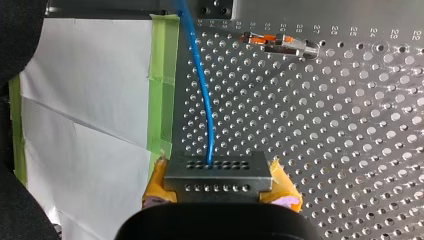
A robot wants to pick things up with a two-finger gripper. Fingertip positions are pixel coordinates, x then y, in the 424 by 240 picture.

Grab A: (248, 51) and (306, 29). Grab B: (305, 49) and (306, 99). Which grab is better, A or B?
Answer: A

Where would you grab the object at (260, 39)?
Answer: [[272, 60], [278, 23]]

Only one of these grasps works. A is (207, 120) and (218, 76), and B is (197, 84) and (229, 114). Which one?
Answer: B

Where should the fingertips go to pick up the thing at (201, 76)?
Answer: [[191, 69], [205, 50]]

